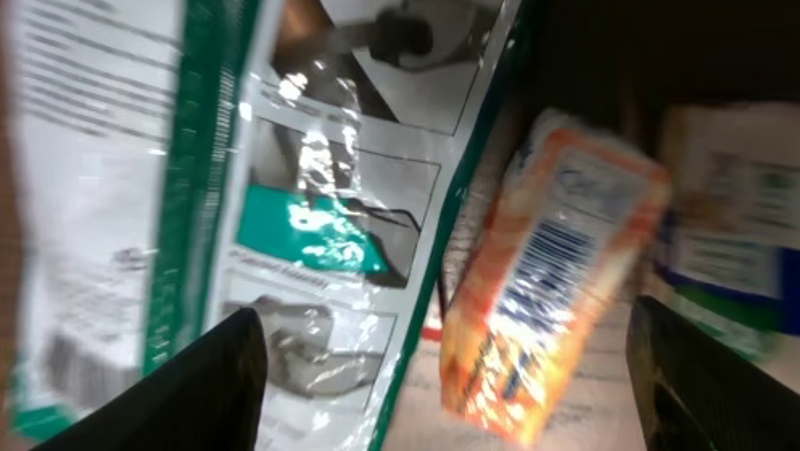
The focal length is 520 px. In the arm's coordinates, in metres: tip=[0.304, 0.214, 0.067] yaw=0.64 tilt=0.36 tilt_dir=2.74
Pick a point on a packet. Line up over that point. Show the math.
Packet: pixel (585, 195)
Where the gripper would land: (461, 283)
Error right in the image ≈ 0.028 m
Error up in the image ≈ 0.024 m
Image right, in the arm's axes = (cos(yaw), sin(yaw)) = (cos(0.64), sin(0.64)) = (0.802, 0.597)
Image up, in the arm's axes = (-sin(yaw), cos(yaw)) = (-0.597, 0.802)
Move = error right × image right + error up × image up = 0.028 × (0.802, 0.597) + 0.024 × (-0.597, 0.802) = (0.008, 0.036) m
Target = tip + move = (0.304, 0.214) + (0.008, 0.036) = (0.312, 0.250) m
Distance to move = √(0.008² + 0.036²) = 0.037 m
Lined up before the move (within 0.02 m)? 0.037 ≥ 0.02, so no
